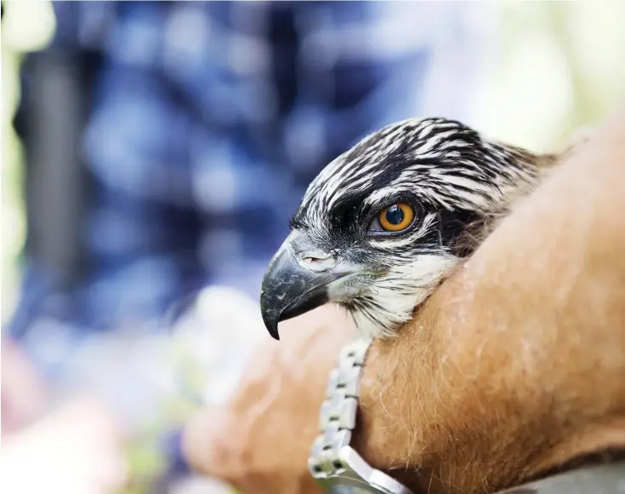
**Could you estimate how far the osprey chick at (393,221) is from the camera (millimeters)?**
303 millimeters

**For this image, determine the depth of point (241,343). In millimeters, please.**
400 millimeters

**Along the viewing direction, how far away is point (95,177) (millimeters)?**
445 millimeters

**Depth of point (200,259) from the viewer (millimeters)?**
446 millimeters

